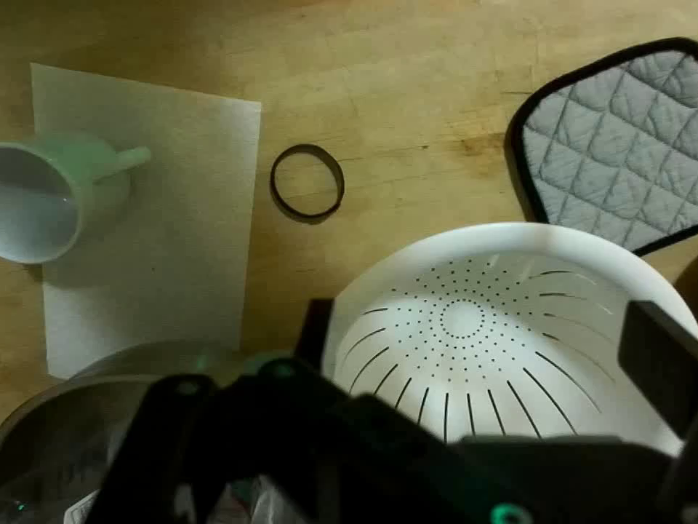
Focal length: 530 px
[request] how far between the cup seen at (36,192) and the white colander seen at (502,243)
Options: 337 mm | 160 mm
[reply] 337 mm
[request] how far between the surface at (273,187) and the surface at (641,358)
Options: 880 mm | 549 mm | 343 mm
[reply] 343 mm
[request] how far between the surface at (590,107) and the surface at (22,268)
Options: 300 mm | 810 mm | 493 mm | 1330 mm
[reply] 493 mm
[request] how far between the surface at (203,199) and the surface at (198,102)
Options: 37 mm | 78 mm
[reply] 78 mm
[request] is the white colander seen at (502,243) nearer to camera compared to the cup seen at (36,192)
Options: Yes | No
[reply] Yes
